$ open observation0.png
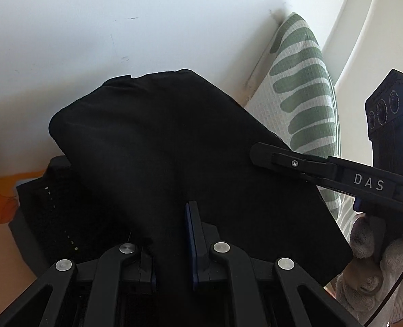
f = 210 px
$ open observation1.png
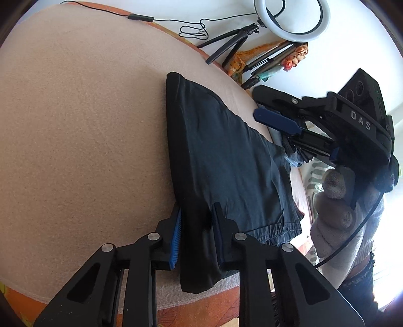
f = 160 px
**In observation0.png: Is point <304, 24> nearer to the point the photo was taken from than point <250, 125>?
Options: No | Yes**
No

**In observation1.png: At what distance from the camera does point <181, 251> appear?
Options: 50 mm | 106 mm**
106 mm

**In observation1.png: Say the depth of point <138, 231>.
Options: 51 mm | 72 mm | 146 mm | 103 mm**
103 mm

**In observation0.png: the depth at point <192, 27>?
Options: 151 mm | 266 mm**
266 mm

